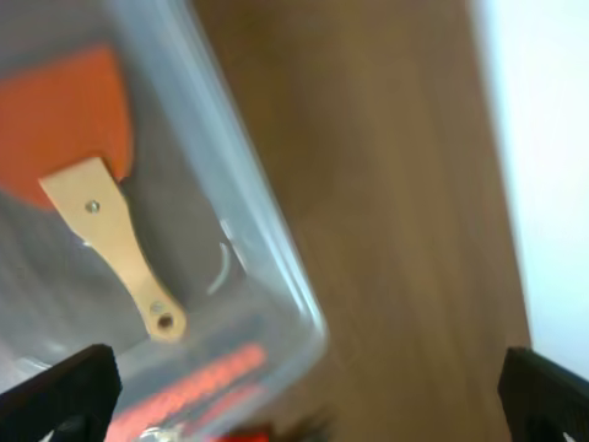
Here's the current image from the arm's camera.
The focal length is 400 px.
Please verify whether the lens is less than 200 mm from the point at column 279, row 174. No
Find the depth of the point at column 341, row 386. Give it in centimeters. About 37.4 cm
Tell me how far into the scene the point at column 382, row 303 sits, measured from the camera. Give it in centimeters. About 37.4 cm
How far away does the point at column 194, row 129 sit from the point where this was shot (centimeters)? About 27.4 cm
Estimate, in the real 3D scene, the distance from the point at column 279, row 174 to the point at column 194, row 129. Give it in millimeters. About 71 mm
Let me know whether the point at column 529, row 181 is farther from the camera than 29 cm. Yes
